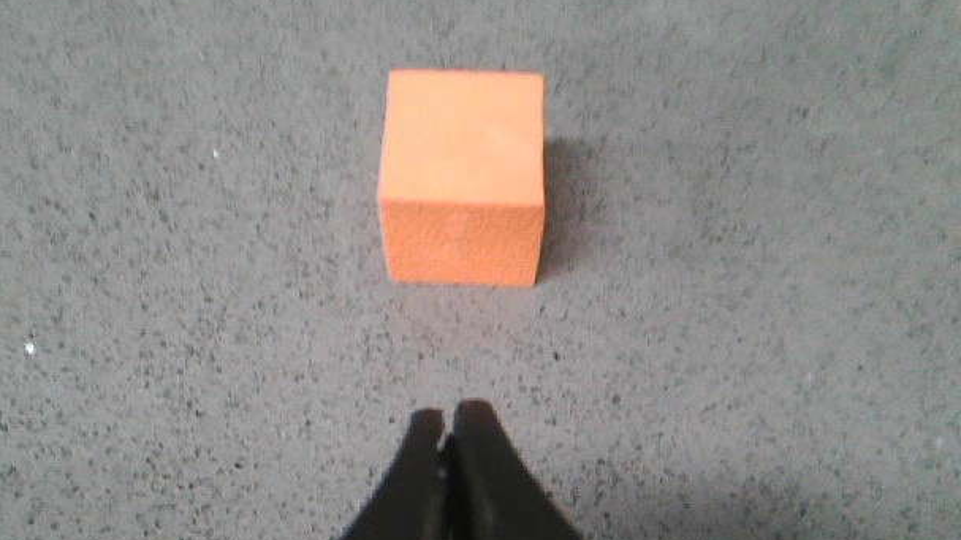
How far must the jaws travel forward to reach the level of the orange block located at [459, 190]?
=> About 162 mm.
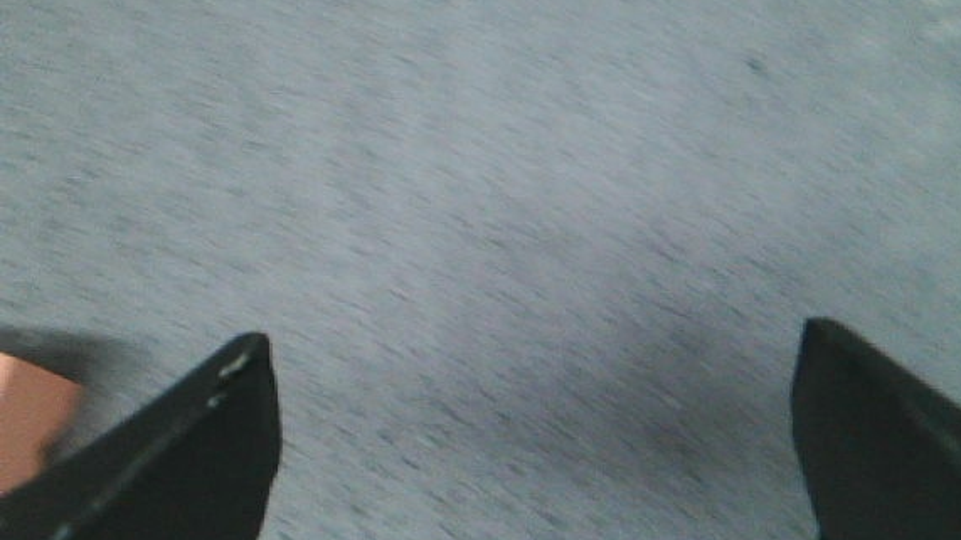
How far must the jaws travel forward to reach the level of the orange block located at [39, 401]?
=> About 147 mm.
